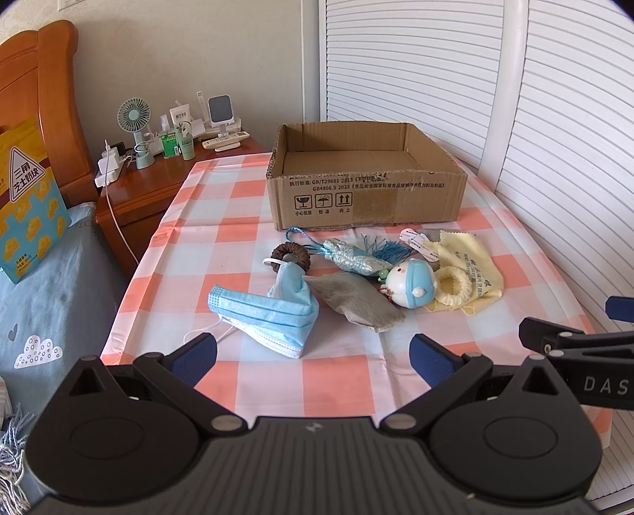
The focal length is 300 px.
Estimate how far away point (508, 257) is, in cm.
32.8
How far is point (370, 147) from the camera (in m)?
0.55
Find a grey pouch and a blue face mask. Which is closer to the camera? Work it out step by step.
Grey pouch: at (346, 292), depth ≈ 26.6 cm
Blue face mask: at (280, 319), depth ≈ 23.0 cm
Compare the depths: 23.0 < 26.6
Answer: blue face mask
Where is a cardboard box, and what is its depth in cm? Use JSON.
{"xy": [401, 174], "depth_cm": 32.8}
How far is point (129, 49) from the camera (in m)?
0.62
